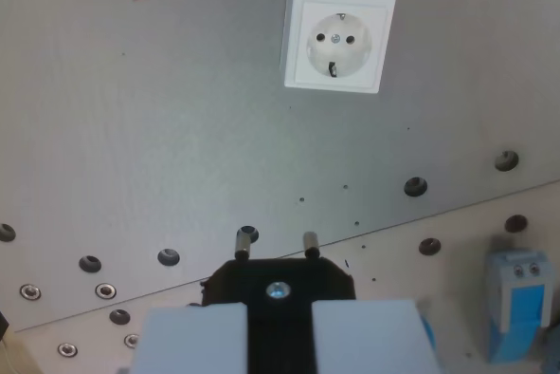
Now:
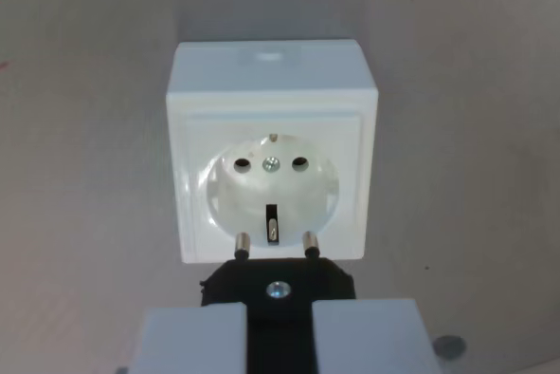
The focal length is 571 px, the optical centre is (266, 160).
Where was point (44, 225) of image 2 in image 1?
[193, 79]
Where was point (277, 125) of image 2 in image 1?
[346, 8]
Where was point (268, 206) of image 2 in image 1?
[330, 62]
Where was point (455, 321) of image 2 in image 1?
[422, 168]
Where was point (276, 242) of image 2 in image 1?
[335, 77]
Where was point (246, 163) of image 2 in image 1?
[323, 37]
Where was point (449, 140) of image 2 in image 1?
[428, 47]
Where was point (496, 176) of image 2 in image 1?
[452, 71]
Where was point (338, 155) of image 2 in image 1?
[373, 28]
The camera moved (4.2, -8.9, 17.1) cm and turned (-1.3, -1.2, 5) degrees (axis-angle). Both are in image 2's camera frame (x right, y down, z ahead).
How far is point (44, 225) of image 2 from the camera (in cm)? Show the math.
Same point in image 1: (193, 79)
Lens distortion: small
Corrected for the turn = (193, 79) rotated by (1.3, 1.2, -5) degrees = (198, 72)
Shift in x = 198 - 44 = 154 px
Pixels from centre = 198 - 266 = -68 px
Depth = (focal length * move right - pixels from centre * move ahead) / shift = (571 * 4.2 - (-68) * 17.1) / 154 = (2398.2 - (-1162.8)) / 154 = 3561 / 154 = 23.1 cm
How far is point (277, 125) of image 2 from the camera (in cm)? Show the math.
Same point in image 1: (346, 8)
Lens distortion: small
Corrected for the turn = (346, 8) rotated by (1.3, 1.2, -5) degrees = (345, -13)
Shift in y = -13 - 125 = -138 px
Pixels from centre = -13 - 160 = -173 px
Depth = (focal length * move down - pixels from centre * move ahead) / shift = (571 * (-8.9) - (-173) * 17.1) / (-138) = (-5081.9 - (-2958.3)) / (-138) = -2123.6 / (-138) = 15.4 cm
